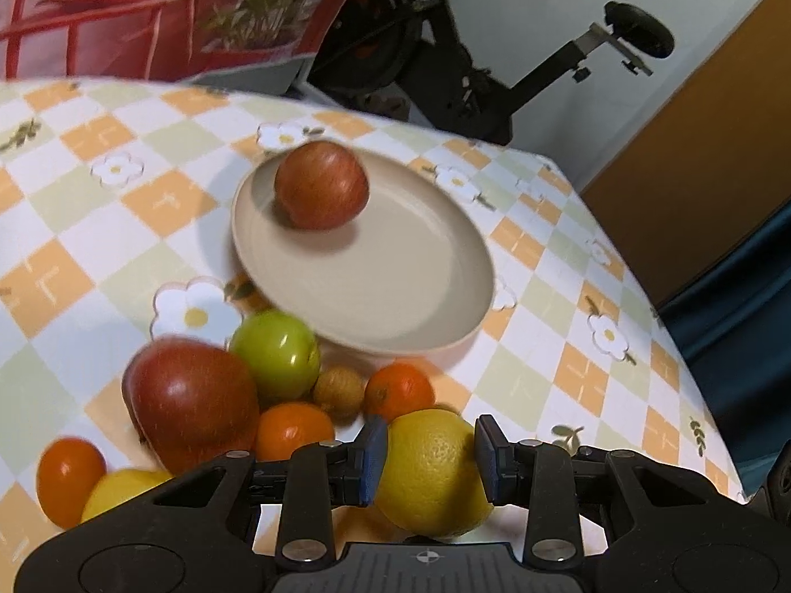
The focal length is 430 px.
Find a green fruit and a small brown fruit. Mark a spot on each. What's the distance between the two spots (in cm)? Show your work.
Green fruit: at (276, 362), depth ≈ 18.7 cm
Small brown fruit: at (339, 393), depth ≈ 21.3 cm
Gap in the image plane ≈ 3.0 cm
Depth gap = 21.3 - 18.7 = 2.6 cm
Total distance = sqrt(gap in the image plane^2 + depth gap^2) = sqrt(3.0^2 + 2.6^2) = 4.0 cm
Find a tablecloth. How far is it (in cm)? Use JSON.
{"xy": [551, 340], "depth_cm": 35.4}
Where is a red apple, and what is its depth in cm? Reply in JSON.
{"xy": [322, 187], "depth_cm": 25.1}
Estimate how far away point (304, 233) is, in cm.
28.2
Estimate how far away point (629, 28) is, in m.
0.736
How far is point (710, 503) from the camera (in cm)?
6.4
